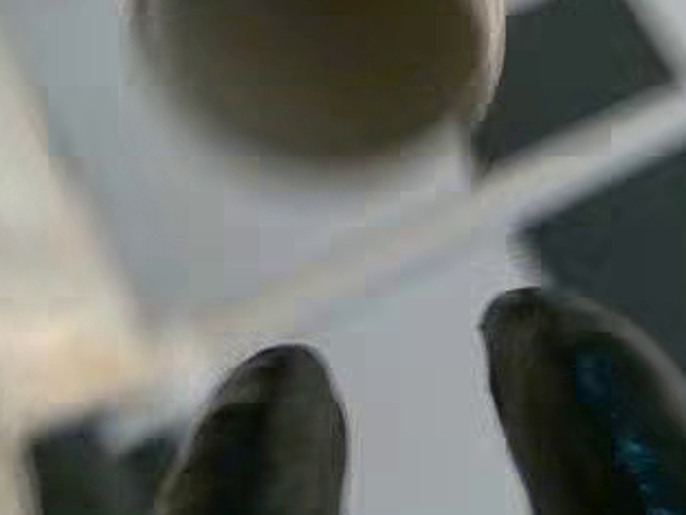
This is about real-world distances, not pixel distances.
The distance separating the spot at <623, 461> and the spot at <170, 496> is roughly 36 millimeters.
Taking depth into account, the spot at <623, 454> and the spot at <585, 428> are 4 millimeters apart.
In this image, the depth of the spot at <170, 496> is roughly 72 millimeters.
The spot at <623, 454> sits 67 millimeters from the camera.
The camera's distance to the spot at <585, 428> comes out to 71 millimeters.
